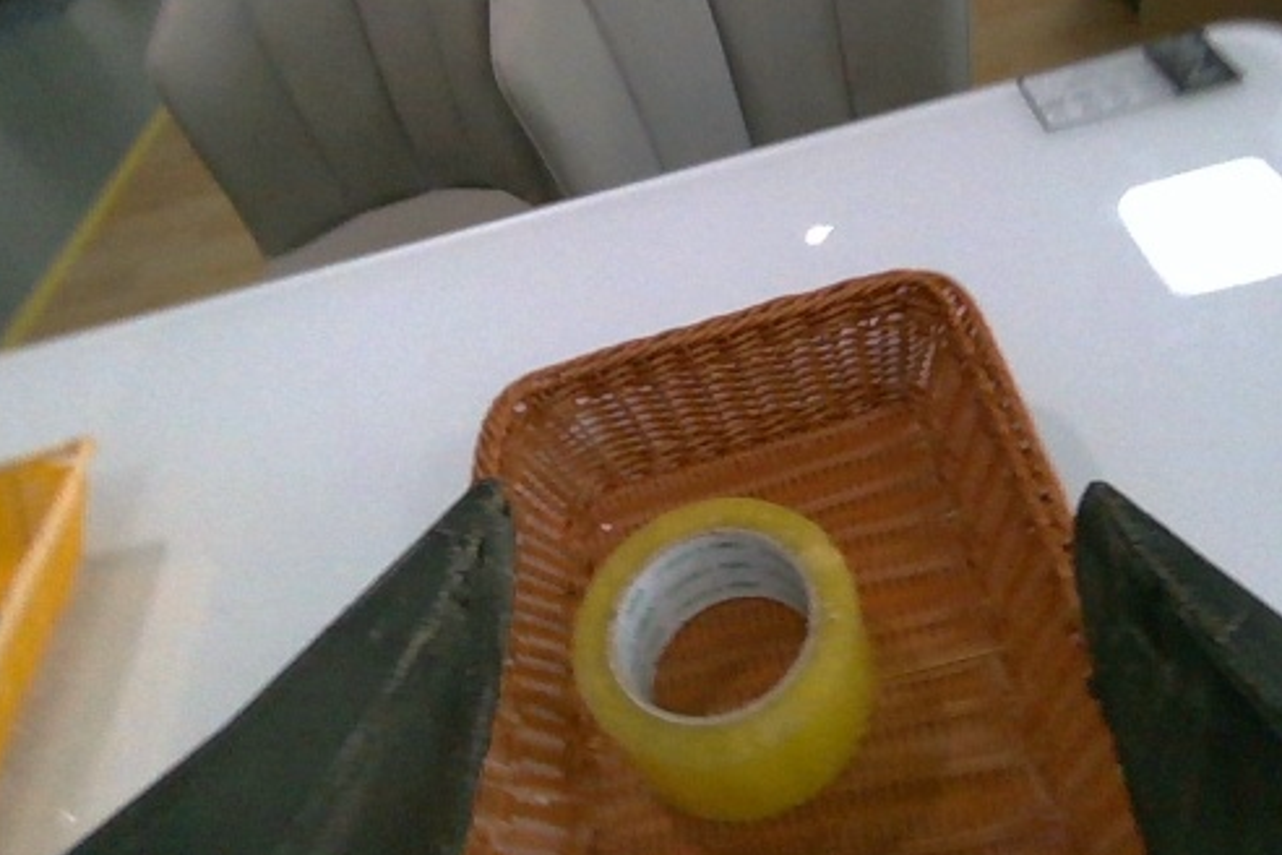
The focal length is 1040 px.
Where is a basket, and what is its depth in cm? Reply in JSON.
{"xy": [853, 405], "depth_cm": 51.6}
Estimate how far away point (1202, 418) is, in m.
0.48
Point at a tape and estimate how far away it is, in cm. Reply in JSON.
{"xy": [749, 759], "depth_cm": 35.7}
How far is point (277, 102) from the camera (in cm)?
135.9
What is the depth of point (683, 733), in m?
0.36
